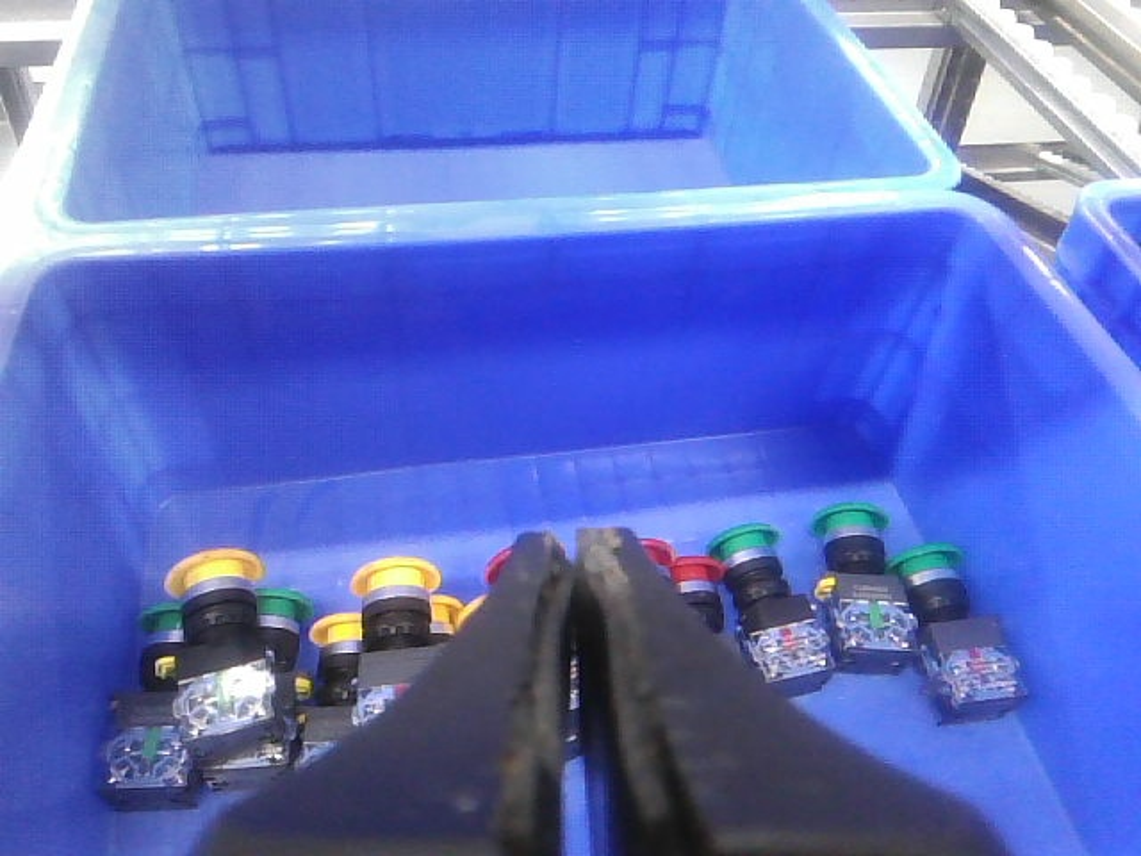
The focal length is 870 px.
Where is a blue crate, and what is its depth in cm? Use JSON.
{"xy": [398, 111], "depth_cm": 66.2}
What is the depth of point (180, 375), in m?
0.39
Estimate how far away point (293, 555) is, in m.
0.43
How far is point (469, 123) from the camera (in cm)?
68.0
